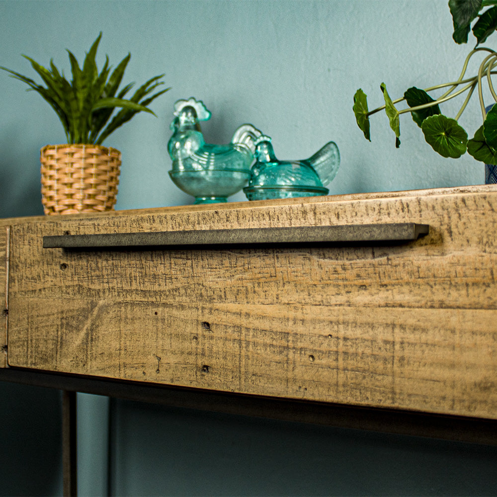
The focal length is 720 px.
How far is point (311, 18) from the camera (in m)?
1.09
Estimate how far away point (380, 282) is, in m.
0.69
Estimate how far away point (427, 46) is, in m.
1.00
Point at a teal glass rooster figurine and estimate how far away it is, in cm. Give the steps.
Position in the image: (207, 157)
Edges: (174, 104), (235, 192)
Size in the image = √((235 − 174)² + (192 − 104)²) = 107 px
True size ≈ 14.7 cm
Depth = focal length × true size ÷ size in the image = 720 × 14.7 ÷ 107 = 98.9 cm
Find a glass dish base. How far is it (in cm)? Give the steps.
Position in the image: (282, 192)
Edges: (244, 193), (328, 191)
Size in the image = √((328 − 244)² + (193 − 191)²) = 84 px
True size ≈ 10.4 cm
Depth = focal length × true size ÷ size in the image = 720 × 10.4 ÷ 84 = 89.1 cm
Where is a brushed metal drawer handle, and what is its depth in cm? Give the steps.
Position in the image: (243, 237)
Edges: (43, 243), (428, 231)
Size in the image = √((428 − 43)² + (243 − 231)²) = 385 px
True size ≈ 38.1 cm
Depth = focal length × true size ÷ size in the image = 720 × 38.1 ÷ 385 = 71.3 cm
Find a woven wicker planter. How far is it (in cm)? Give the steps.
Position in the image: (79, 178)
Edges: (41, 183), (119, 172)
Size in the image = √((119 − 41)² + (183 − 172)²) = 79 px
True size ≈ 11.2 cm
Depth = focal length × true size ÷ size in the image = 720 × 11.2 ÷ 79 = 102.1 cm
